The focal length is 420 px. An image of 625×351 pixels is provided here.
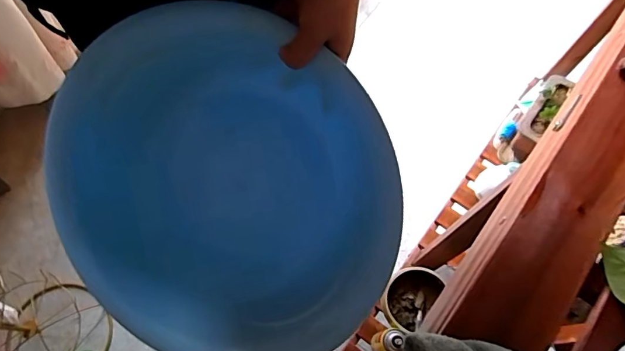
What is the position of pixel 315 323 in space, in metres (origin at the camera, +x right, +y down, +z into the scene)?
(0.002, 0.162, 0.447)

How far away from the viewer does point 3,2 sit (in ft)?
3.463

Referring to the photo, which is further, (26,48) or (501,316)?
(26,48)

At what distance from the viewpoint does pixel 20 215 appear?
3.862 feet

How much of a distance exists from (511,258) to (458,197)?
2.642 ft

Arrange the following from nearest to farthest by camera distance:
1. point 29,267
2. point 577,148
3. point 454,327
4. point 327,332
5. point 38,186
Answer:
point 454,327 → point 327,332 → point 577,148 → point 29,267 → point 38,186

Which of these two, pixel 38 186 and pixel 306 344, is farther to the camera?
pixel 38 186

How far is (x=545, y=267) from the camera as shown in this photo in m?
0.413

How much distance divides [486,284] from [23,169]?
1408 mm

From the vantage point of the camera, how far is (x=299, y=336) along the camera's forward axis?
44.5 centimetres

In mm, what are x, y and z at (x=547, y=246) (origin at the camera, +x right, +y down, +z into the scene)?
(227, 71, 421)

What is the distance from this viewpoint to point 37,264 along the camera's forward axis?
1118 mm

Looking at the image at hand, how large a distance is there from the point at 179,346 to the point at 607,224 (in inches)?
18.09

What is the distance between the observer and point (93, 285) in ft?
1.453

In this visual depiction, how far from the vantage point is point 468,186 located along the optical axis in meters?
1.196

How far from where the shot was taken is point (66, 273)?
3.784 feet

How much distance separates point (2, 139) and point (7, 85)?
23.0cm

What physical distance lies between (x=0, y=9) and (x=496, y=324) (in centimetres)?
132.2

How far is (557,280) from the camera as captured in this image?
408mm

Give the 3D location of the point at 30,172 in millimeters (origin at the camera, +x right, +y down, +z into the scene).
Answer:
(-902, -8, 1276)

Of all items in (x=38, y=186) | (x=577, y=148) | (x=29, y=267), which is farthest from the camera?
(x=38, y=186)

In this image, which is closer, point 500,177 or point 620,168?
point 620,168

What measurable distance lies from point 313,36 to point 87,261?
34.3cm
